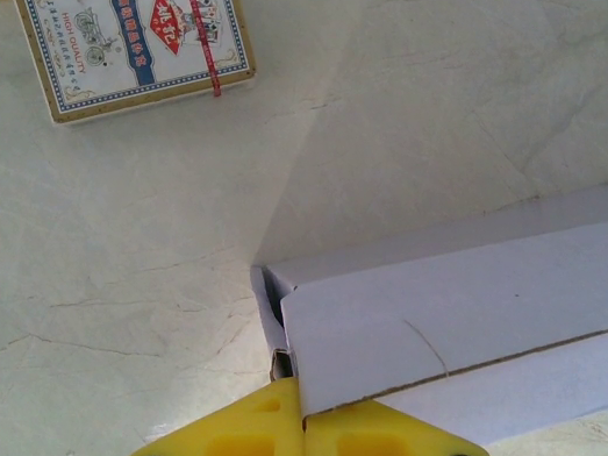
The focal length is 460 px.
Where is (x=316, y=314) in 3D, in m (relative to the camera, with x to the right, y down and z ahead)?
(0.003, 0.018, 0.093)

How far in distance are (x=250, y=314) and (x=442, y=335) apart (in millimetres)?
149

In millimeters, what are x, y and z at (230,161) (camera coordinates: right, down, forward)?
(-35, -32, 218)

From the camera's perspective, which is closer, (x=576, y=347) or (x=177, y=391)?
(x=576, y=347)

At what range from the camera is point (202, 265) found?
8.61 inches

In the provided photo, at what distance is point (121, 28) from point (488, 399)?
0.190 metres

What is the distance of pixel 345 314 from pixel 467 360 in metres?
0.025

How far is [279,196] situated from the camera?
222 mm

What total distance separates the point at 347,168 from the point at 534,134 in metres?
0.103

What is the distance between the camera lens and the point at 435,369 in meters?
0.080

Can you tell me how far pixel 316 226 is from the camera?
0.226 m

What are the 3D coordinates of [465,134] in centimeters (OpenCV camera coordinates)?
(8.3, -4.8, 23.5)

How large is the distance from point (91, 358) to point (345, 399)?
0.178 metres

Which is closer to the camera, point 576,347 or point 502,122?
point 576,347

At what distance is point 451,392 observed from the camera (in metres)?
0.083

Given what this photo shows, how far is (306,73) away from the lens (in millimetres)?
221

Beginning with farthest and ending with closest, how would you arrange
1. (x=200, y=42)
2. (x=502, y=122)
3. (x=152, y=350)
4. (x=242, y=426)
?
(x=502, y=122)
(x=152, y=350)
(x=200, y=42)
(x=242, y=426)

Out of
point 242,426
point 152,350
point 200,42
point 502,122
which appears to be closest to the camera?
point 242,426

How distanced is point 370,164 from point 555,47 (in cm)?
11.8

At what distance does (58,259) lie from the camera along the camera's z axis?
0.684 ft

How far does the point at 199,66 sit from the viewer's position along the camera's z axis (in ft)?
0.639

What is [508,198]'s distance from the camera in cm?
24.1

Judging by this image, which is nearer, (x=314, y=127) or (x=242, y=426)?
(x=242, y=426)
